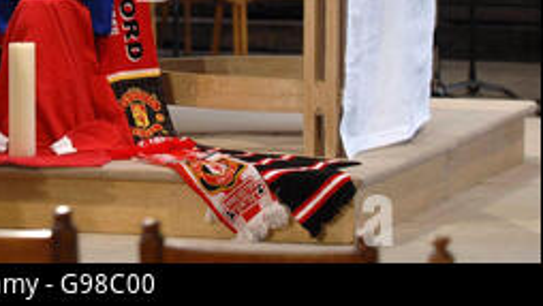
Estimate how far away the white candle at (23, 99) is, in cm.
1032.9
